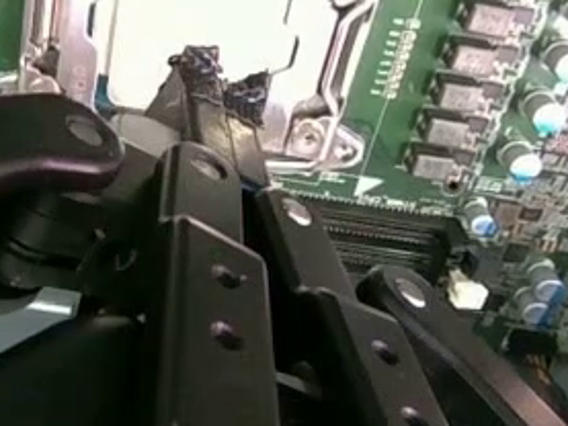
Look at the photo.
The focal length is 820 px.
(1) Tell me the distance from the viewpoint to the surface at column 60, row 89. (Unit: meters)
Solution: Estimated at 0.200 m.
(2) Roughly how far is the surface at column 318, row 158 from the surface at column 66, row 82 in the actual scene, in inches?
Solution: Looks like 2.8 in.
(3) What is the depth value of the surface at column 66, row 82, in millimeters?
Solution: About 198 mm from the camera.
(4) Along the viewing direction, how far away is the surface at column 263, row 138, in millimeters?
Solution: Maybe 213 mm.
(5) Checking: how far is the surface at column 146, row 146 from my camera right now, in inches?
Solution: Maybe 5.0 in.
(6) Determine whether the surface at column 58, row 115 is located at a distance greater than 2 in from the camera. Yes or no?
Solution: Yes
